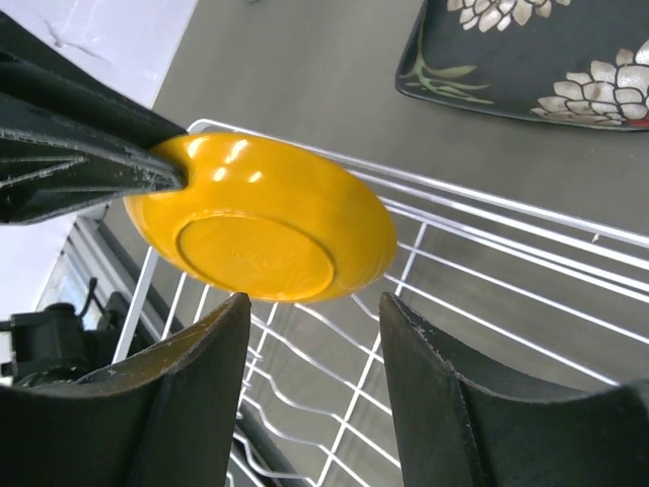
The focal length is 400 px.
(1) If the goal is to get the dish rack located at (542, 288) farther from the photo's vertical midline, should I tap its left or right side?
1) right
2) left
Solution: 2
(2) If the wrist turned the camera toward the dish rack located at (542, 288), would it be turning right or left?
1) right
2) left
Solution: 1
